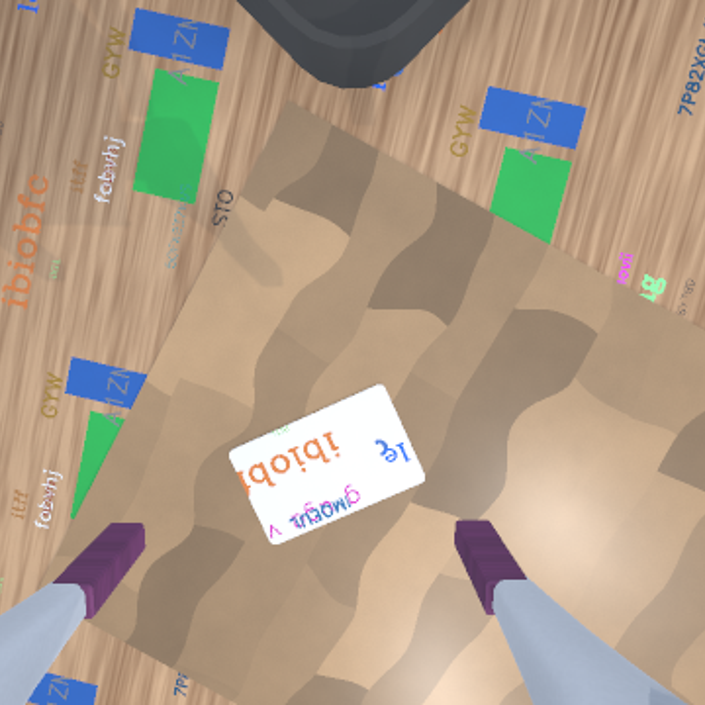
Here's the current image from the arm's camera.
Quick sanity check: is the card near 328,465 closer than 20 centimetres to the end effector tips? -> yes
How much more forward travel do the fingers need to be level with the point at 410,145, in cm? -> ~12.4 centimetres
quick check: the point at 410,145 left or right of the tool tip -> right
